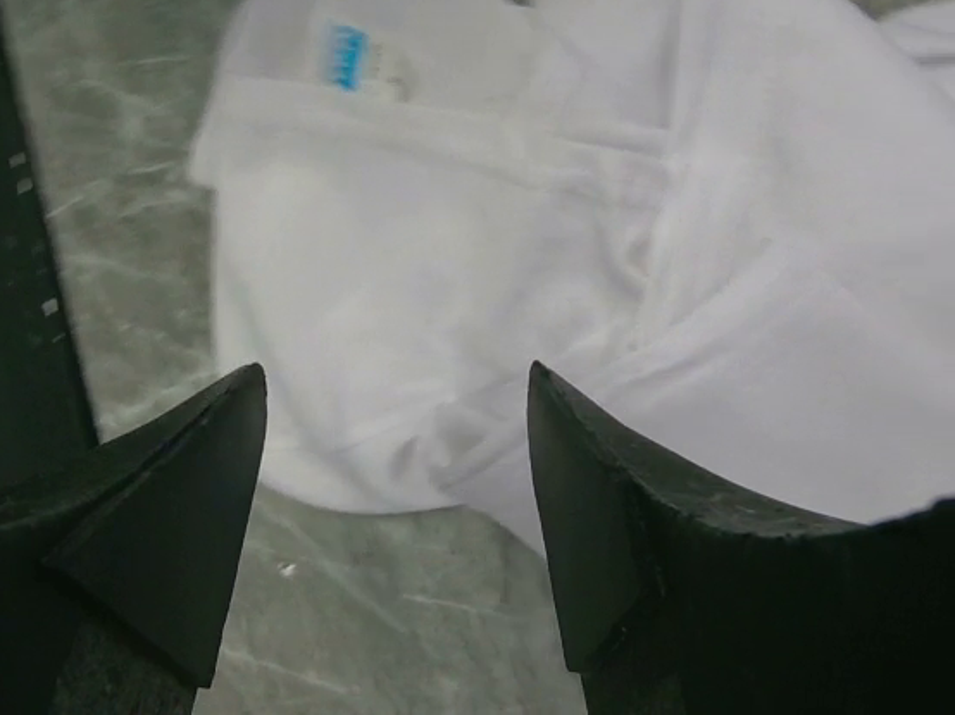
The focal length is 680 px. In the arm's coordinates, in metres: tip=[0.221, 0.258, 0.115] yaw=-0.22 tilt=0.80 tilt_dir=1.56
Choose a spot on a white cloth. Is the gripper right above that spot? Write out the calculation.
White cloth: at (666, 181)
Going straight down, the gripper lands at: (457, 327)
Gap right in the image ≈ 0.066 m
Gap up in the image ≈ 0.049 m
Image right, in the arm's axes = (cos(yaw), sin(yaw)) = (cos(-0.22), sin(-0.22)) = (0.976, -0.218)
Image up, in the arm's axes = (-sin(yaw), cos(yaw)) = (0.218, 0.976)
Move = gap right × image right + gap up × image up = 0.066 × (0.976, -0.218) + 0.049 × (0.218, 0.976) = (0.075, 0.033) m
Target = tip + move = (0.221, 0.258) + (0.075, 0.033) = (0.296, 0.291) m
Distance to move = √(0.075² + 0.033²) = 0.082 m
Lined up (within 0.02 m)? 0.082 ≥ 0.02, so no
